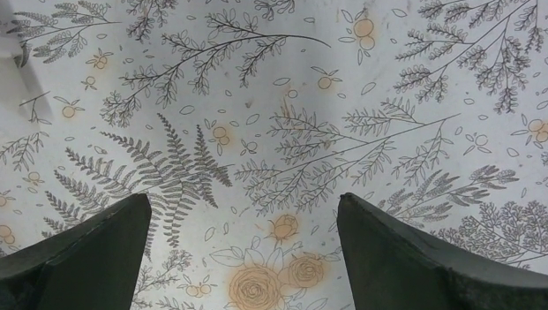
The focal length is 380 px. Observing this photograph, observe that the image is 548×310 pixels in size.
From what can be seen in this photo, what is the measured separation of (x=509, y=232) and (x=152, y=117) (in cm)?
27.2

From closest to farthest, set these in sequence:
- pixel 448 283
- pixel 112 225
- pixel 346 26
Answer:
pixel 448 283, pixel 112 225, pixel 346 26

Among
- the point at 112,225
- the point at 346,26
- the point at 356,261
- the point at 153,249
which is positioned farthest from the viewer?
the point at 153,249

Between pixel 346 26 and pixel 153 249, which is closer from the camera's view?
pixel 346 26

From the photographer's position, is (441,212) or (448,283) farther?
(441,212)

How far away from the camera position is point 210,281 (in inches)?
11.39

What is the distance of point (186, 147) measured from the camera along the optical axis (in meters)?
0.265

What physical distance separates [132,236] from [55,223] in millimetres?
186

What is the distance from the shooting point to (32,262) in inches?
3.06

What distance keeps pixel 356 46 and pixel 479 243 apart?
0.564ft

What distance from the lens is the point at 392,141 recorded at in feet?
0.893

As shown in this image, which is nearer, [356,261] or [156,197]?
[356,261]

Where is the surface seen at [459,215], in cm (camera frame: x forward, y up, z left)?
(28.7, -4.4, -13.4)

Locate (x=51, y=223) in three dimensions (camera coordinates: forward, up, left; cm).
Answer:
(27.2, -5.2, 16.7)

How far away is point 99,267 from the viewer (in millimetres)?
98

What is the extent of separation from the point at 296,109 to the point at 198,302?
6.53 inches

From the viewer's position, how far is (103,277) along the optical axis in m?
0.100

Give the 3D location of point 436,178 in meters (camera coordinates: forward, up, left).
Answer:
(0.280, -0.017, -0.114)

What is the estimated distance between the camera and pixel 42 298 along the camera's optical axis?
7.0 centimetres

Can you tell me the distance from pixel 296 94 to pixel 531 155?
171 mm

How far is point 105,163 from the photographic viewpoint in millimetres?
265

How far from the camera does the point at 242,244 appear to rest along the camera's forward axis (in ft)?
0.931

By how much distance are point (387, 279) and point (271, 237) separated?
0.188 metres
